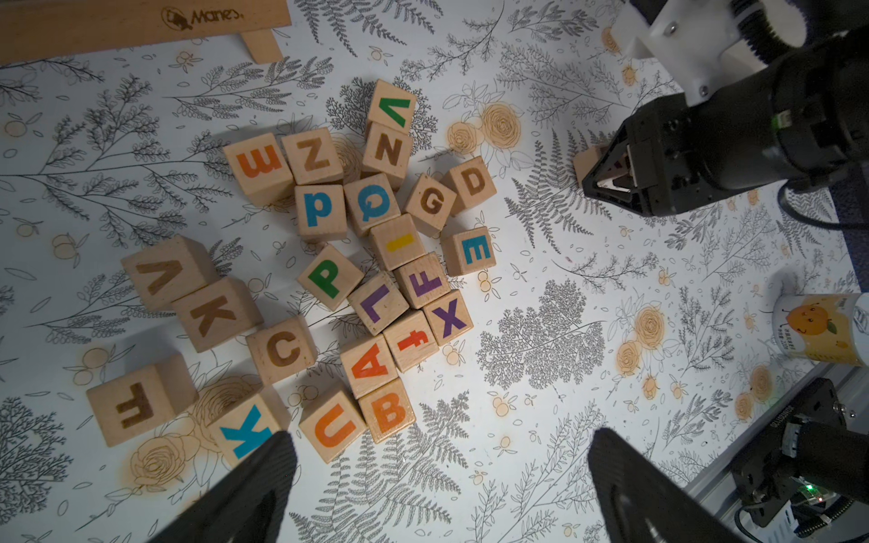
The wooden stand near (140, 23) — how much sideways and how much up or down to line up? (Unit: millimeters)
The offset is 151 mm left and 123 mm up.
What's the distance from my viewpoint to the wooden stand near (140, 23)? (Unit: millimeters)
About 155 mm from the camera.
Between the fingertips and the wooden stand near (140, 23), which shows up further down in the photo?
The fingertips are further down in the photo.
